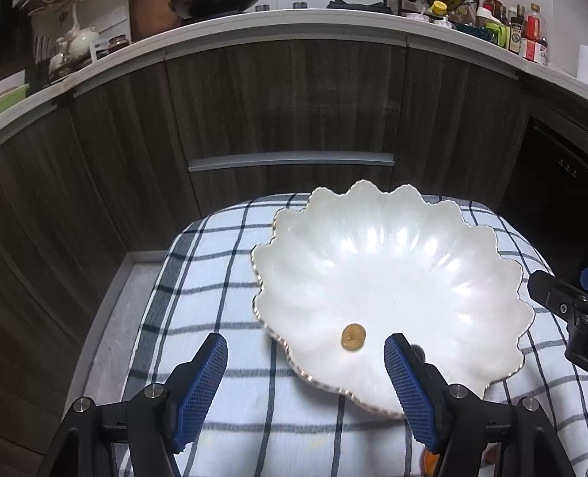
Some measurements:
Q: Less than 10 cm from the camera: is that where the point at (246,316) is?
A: no
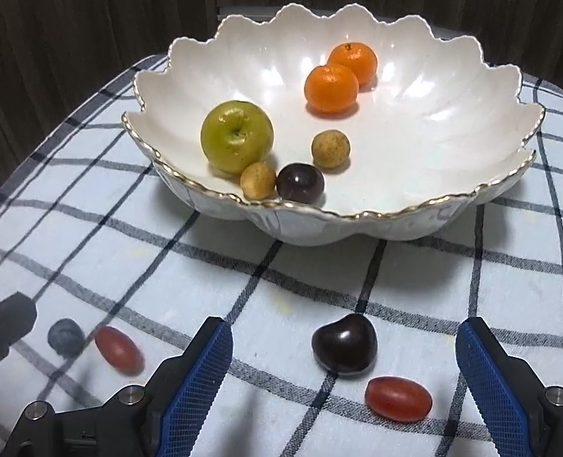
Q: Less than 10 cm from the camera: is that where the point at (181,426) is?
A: yes
